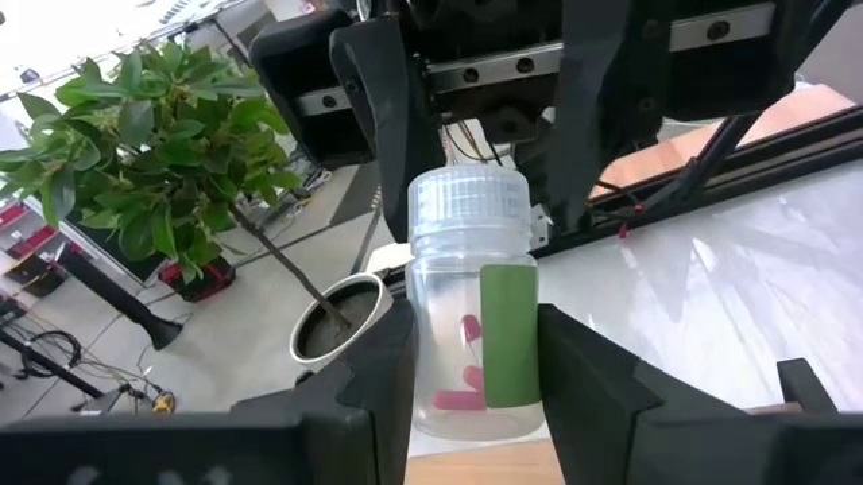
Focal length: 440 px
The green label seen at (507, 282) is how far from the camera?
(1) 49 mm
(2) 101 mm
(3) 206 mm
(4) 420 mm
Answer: 2
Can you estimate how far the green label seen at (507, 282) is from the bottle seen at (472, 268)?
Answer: 9 mm.
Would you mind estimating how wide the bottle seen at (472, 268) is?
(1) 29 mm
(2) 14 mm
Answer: 1
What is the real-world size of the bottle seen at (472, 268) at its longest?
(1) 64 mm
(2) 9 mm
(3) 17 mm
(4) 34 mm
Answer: 1
